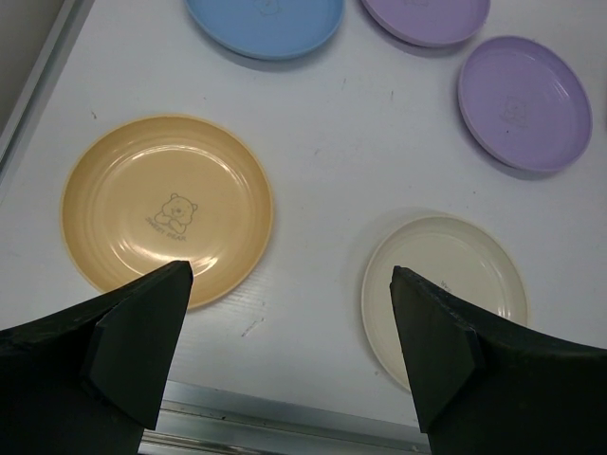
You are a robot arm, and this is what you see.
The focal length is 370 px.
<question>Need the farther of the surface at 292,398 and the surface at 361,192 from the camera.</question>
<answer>The surface at 361,192.</answer>
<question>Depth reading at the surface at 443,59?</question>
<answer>49.9 cm.</answer>
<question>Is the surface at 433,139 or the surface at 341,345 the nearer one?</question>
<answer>The surface at 341,345.</answer>
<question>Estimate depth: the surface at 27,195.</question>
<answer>35.9 cm.</answer>
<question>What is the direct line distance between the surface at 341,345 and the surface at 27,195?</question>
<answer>34.7 cm.</answer>
